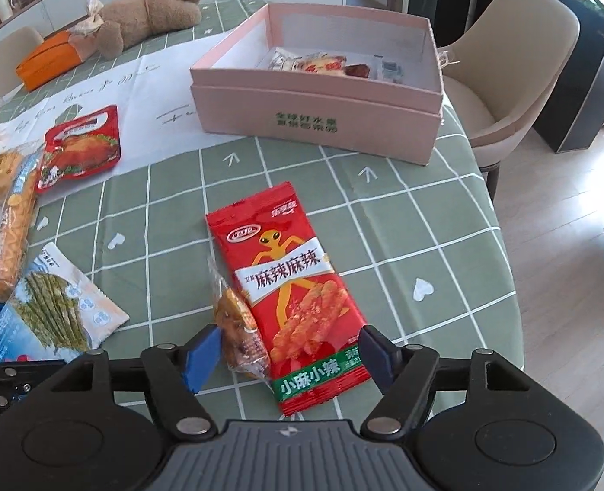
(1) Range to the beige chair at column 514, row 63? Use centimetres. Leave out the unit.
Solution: 64.9
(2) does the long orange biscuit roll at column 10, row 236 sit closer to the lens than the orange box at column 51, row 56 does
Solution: Yes.
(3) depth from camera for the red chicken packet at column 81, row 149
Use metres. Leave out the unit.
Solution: 0.259
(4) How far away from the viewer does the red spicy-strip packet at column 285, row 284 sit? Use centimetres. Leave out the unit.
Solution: 18.3
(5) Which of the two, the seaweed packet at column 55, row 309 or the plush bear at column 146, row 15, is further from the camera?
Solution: plush bear
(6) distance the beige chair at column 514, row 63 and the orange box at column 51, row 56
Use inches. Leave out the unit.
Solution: 43.5
